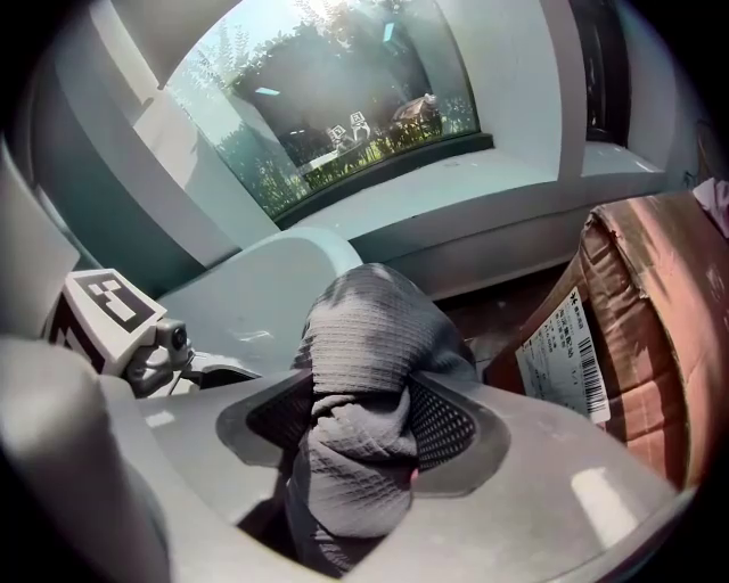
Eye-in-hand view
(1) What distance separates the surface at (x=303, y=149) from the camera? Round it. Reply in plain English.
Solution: The camera is 51 cm from the surface at (x=303, y=149).
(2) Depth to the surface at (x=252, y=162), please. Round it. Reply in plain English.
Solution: Estimated at 52 cm.
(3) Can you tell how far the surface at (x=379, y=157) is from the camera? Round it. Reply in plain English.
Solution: That's 53 cm.
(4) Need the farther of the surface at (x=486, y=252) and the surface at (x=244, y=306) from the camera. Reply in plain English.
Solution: It's the surface at (x=244, y=306).
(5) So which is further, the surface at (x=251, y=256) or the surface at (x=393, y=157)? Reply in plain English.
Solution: The surface at (x=393, y=157) is further.
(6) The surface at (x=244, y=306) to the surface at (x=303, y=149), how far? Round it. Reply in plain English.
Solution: I'd say 60 cm.
